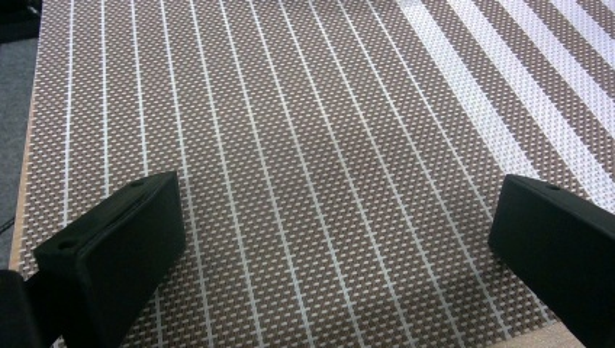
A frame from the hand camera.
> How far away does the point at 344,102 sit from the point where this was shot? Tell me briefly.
Its depth is about 4.6 inches.
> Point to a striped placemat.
305,145
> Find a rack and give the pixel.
I don't see the rack anywhere in the frame.
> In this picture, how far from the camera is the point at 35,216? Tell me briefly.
Depth: 3.8 inches.
